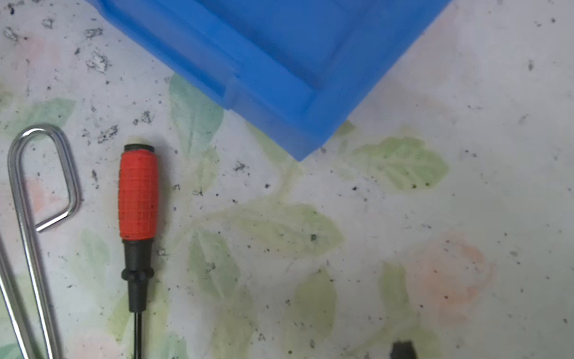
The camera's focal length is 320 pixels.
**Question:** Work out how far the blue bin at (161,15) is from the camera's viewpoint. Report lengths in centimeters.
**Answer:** 11.8 centimeters

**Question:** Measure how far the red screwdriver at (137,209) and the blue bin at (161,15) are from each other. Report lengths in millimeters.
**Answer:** 80 millimeters

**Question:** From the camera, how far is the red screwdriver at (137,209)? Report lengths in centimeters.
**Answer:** 14.3 centimeters

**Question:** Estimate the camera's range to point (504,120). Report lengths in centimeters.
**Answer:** 20.8 centimeters

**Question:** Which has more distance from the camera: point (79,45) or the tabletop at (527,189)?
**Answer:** The tabletop at (527,189)

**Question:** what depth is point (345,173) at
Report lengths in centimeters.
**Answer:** 18.5 centimeters

